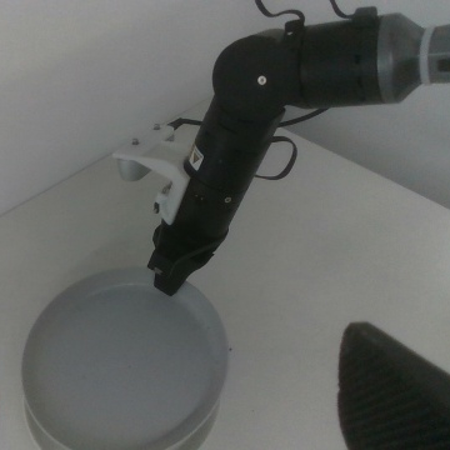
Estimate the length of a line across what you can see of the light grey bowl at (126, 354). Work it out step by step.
Physical size ≈ 18.7 cm
Edges: (23, 359), (226, 359)
Apparent size = 226 - 23 = 203 px
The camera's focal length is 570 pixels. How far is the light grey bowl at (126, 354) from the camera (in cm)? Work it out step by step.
Distance = focal length * physical size / apparent size = 570 * 18.7 / 203 = 52.5 cm
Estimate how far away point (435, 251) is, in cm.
68.0
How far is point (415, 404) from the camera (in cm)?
8.9
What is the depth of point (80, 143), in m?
0.782
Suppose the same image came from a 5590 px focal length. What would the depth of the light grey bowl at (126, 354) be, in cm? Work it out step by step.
Distance = focal length * physical size / apparent size = 5590 * 18.7 / 203 = 514.9 cm
